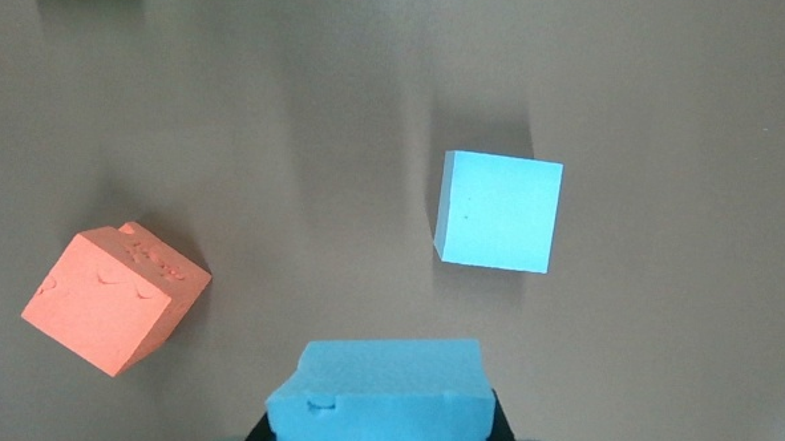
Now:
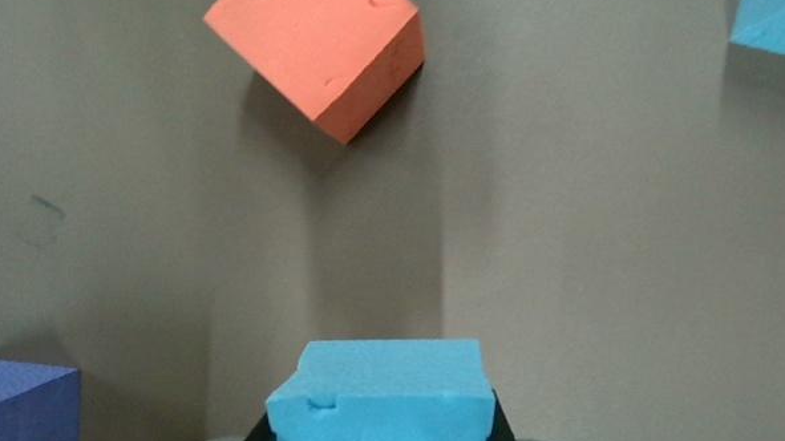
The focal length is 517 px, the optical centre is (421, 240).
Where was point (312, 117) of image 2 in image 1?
[113, 374]
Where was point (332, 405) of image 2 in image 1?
moved
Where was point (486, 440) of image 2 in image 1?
on the gripper
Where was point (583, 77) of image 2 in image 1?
[331, 276]
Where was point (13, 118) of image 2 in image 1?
out of view
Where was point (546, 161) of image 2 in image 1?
[313, 337]
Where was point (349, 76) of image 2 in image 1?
[133, 345]
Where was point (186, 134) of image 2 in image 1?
[41, 345]
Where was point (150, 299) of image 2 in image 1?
out of view
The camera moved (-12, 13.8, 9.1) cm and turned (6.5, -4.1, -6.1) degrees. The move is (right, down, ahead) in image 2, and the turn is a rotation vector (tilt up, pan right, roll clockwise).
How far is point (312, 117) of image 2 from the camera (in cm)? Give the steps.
In image 1: (113, 374)
Lens distortion: small
Corrected for the turn = (113, 374) rotated by (-6.5, 4.1, 6.1) degrees = (137, 400)
Parallax in y = 400 - 117 = 283 px
Pixels from centre = 400 - 240 = 160 px
Depth = (focal length * move down - pixels from centre * move ahead) / parallax = (517 * 13.8 - 160 * 9.1) / 283 = (7134.6 - 1456) / 283 = 5678.6 / 283 = 20.1 cm
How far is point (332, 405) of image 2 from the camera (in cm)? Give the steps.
In image 1: it moved, so can't triangulate
Depth ≈ 12.8 cm
